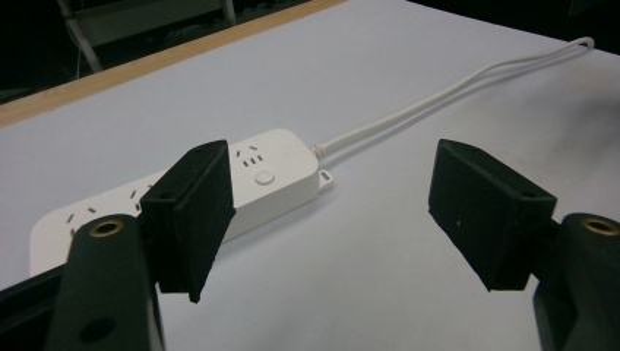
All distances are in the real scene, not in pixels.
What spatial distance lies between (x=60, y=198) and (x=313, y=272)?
0.23 meters

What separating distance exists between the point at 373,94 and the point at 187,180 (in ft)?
1.12

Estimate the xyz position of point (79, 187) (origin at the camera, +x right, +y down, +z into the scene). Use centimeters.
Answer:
(-21.1, 1.1, 28.8)

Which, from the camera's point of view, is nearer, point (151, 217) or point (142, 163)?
point (151, 217)

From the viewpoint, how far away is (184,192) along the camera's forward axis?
0.08 m

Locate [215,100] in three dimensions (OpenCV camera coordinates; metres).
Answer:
(-0.116, -0.092, 0.387)

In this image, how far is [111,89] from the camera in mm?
407

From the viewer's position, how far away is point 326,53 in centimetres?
47.1

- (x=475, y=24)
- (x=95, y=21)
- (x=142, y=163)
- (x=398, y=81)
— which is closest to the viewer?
(x=142, y=163)

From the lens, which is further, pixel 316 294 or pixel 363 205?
pixel 363 205

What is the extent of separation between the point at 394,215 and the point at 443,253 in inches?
1.84

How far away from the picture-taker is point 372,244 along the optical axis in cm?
24.0

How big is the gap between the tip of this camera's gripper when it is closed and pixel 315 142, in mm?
219

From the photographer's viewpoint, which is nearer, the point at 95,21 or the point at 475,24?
the point at 475,24

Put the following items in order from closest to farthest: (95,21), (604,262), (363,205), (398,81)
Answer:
1. (604,262)
2. (363,205)
3. (398,81)
4. (95,21)

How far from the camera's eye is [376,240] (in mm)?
242

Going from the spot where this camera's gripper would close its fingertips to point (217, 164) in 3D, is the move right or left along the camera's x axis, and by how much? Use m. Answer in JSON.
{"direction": "left", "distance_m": 0.032}

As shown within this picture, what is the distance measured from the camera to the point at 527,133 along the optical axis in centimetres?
32.9

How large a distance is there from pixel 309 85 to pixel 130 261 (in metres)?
0.37

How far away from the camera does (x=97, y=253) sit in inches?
2.50

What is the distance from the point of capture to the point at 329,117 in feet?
1.17

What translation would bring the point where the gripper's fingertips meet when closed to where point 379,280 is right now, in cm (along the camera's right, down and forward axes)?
(4.3, 7.7, 11.2)

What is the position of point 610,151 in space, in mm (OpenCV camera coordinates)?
(292, -24, 306)

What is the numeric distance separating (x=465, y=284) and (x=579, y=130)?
0.24 m

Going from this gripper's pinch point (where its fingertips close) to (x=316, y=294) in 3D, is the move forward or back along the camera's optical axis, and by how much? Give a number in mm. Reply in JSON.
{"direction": "forward", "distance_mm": 106}

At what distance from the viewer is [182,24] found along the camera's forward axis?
68.68 inches

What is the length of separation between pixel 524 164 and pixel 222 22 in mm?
2169
